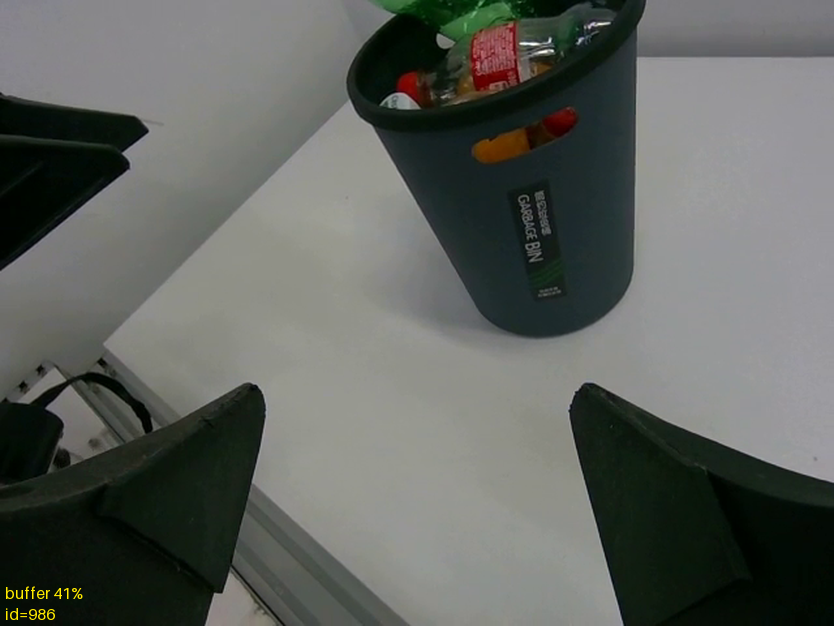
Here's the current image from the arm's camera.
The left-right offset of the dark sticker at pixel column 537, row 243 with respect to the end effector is 8.1 cm right.
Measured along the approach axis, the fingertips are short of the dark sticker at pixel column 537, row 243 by 18.9 cm.
